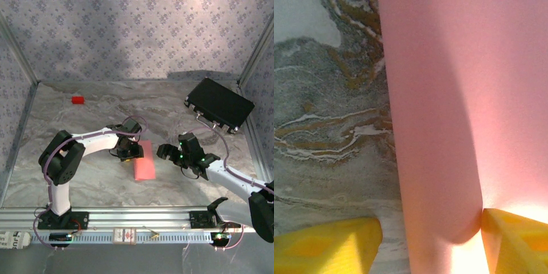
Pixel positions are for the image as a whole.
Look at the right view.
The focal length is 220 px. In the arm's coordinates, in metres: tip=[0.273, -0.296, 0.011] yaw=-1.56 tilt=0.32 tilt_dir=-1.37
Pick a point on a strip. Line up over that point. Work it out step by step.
Strip: at (487, 102)
Going straight down, the gripper lands at: (424, 221)
Error right in the image ≈ 0.025 m
Error up in the image ≈ 0.048 m
Image right, in the arm's axes = (cos(yaw), sin(yaw)) = (cos(-1.56), sin(-1.56)) = (0.011, -1.000)
Image up, in the arm's axes = (-sin(yaw), cos(yaw)) = (1.000, 0.011)
Move = error right · image right + error up · image up = 0.025 · (0.011, -1.000) + 0.048 · (1.000, 0.011) = (0.048, -0.024) m
New position = tip + move = (0.273, -0.296) + (0.048, -0.024) = (0.321, -0.320) m
Length of the move = √(0.048² + (-0.024)²) = 0.054 m
Already lined up (within 0.02 m)? 0.054 ≥ 0.02, so no
